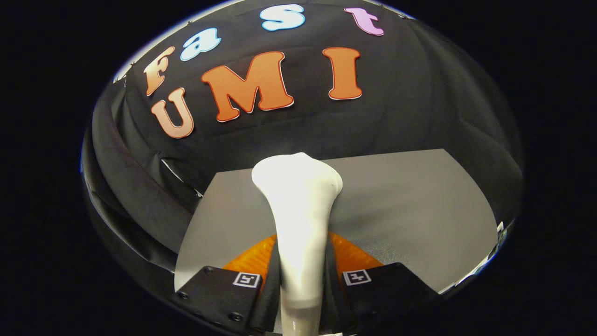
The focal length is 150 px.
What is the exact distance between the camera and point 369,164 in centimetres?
23.8

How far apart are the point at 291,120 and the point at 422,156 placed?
602mm

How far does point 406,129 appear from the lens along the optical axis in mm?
745

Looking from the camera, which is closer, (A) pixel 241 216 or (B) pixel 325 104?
(A) pixel 241 216

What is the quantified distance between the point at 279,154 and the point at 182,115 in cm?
64.1

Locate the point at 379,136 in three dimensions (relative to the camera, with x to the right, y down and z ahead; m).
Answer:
(0.451, -0.253, 0.789)

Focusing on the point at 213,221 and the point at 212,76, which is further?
the point at 212,76

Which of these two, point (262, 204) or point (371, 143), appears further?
point (371, 143)

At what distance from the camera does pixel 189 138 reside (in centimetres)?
69.3

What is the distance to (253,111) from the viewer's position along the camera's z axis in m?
0.637

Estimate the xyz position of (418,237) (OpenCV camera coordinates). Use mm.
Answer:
(136, 85, 126)

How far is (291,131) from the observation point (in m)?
0.738

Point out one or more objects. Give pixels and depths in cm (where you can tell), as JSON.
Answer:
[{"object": "small square marker", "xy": [246, 279], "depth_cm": 5.9}, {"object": "thin pale strip", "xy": [169, 166]}, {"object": "garment steamer", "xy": [298, 219]}, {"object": "flat grey counter", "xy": [419, 206], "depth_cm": 15.8}]

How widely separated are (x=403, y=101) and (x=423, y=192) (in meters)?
0.783

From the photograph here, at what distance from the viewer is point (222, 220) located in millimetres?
194

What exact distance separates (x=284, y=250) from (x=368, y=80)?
82.5 centimetres

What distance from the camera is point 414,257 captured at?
0.353ft

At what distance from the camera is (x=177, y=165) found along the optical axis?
0.870 metres
